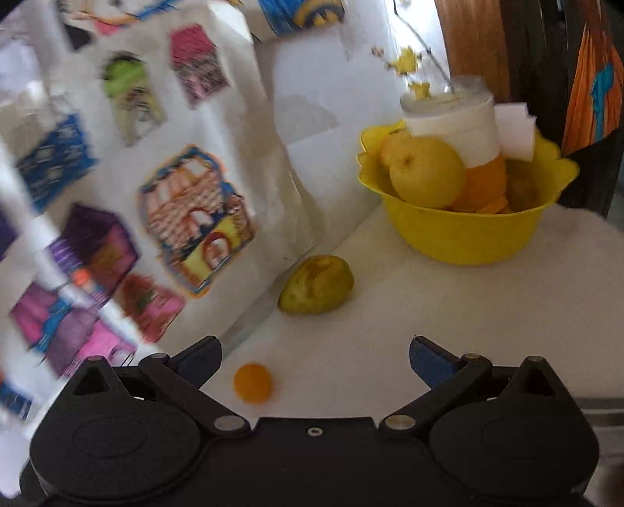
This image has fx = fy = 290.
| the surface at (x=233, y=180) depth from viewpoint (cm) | 21.4 |
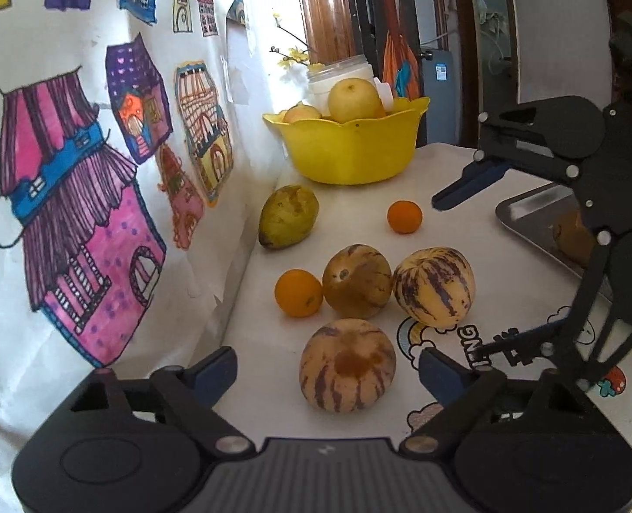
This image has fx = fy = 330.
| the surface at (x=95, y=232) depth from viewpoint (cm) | 10.3 |
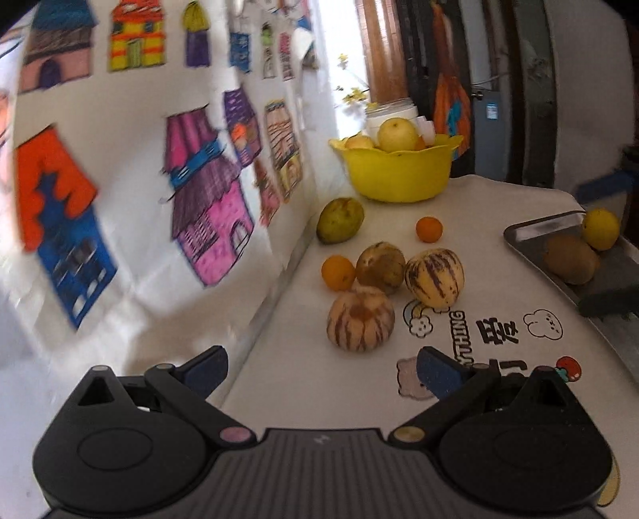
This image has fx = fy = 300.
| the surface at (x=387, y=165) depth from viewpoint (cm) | 38.6 |
